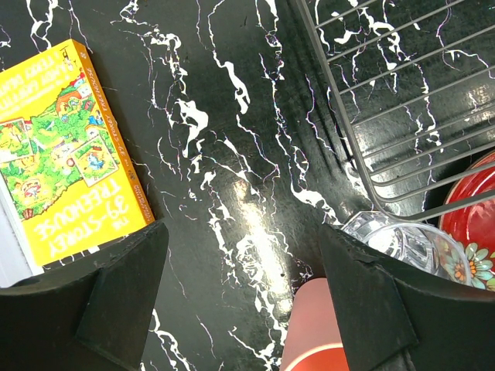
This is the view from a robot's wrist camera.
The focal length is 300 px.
The axial distance from the jaws to the plate seen at (469,224) is 7.1 cm.
Relative to the end effector, the book seen at (73,196) falls on the left.
The along-axis distance from the fingertips to the rack seen at (389,168) works out to 11.5 cm.
The book seen at (73,196) sits 30.7 cm from the camera.
Seen from the wrist camera, the rack seen at (389,168) is offset from the fingertips by 13.3 cm right.
